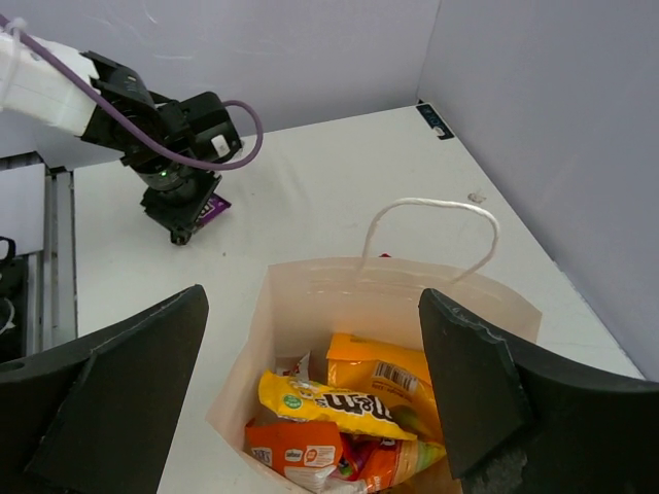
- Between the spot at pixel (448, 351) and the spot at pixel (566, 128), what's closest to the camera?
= spot at pixel (448, 351)
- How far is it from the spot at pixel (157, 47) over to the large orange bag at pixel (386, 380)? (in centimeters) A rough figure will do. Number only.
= 60
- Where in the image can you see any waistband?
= No waistband in view
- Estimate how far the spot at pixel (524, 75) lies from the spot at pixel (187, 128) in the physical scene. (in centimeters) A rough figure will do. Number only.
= 51
